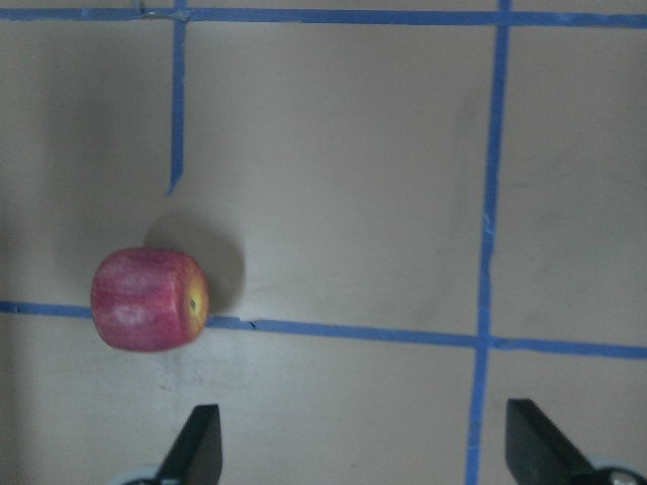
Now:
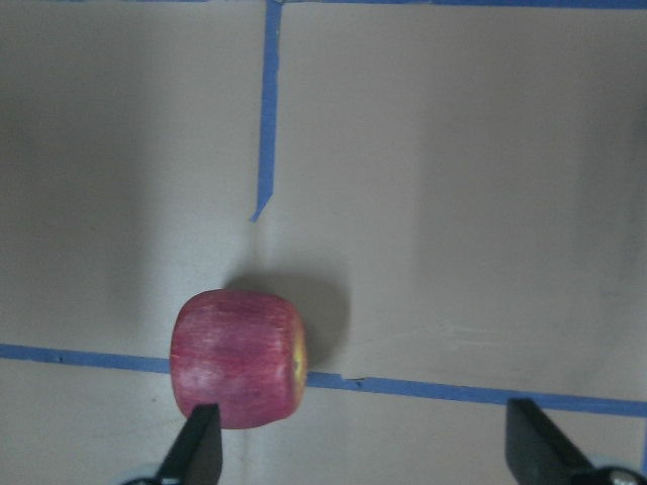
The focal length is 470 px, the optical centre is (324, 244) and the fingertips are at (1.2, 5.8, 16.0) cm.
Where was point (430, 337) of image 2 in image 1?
[307, 287]
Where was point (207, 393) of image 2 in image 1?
[118, 323]
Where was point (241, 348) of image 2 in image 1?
[143, 288]
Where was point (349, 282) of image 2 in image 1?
[243, 243]
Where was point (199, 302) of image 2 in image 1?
[115, 255]
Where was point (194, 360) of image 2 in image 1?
[108, 298]
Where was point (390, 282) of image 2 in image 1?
[276, 243]
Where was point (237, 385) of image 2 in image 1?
[140, 315]
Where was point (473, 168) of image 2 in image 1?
[337, 150]
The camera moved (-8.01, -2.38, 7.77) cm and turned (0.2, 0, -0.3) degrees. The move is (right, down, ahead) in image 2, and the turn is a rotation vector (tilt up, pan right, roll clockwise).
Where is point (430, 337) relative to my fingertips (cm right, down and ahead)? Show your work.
In image 1: (307, 287)
Lens distortion: small
Corrected for the turn = (307, 287) rotated by (-0.2, 0, 0.3) degrees = (307, 289)
Disparity in x = 307 - 430 = -123 px
Pixels from centre = 307 - 324 = -17 px
Depth = (focal length × move right - pixels from centre × move ahead) / disparity = (470 × (-8.01) - (-17) × 7.77) / (-123) = (-3764.7 - (-132.09)) / (-123) = -3632.61 / (-123) = 29.5 cm
Right of the camera = (x - centre x) × depth / focal length = (430 - 324) × 29.5 / 470 = 6.7 cm
Down from the camera = (y - centre y) × depth / focal length = (337 - 244) × 29.5 / 470 = 5.8 cm
From the fingertips = (right, down, depth) - fingertips = (6.7, 5.8, 29.5) - (1.2, 5.8, 16.0) = (5.5, 0.0, 13.5) cm
Would closing now pinch that exact spot? no
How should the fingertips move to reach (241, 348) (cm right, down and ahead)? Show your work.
In image 1: (143, 288)
Lens distortion: small
Corrected for the turn = (143, 288) rotated by (-0.2, 0, 0.3) degrees = (143, 289)
Disparity in x = 143 - 241 = -98 px
Pixels from centre = 143 - 324 = -181 px
Depth = (focal length × move right - pixels from centre × move ahead) / disparity = (470 × (-8.01) - (-181) × 7.77) / (-98) = (-3764.7 - (-1406.37)) / (-98) = -2358.33 / (-98) = 24.1 cm
Right of the camera = (x - centre x) × depth / focal length = (241 - 324) × 24.1 / 470 = -4.3 cm
Down from the camera = (y - centre y) × depth / focal length = (348 - 244) × 24.1 / 470 = 5.3 cm
From the fingertips = (right, down, depth) - fingertips = (-4.3, 5.3, 24.1) - (1.2, 5.8, 16.0) = (-5.5, -0.5, 8.1) cm
Would closing now pinch that exact spot? no
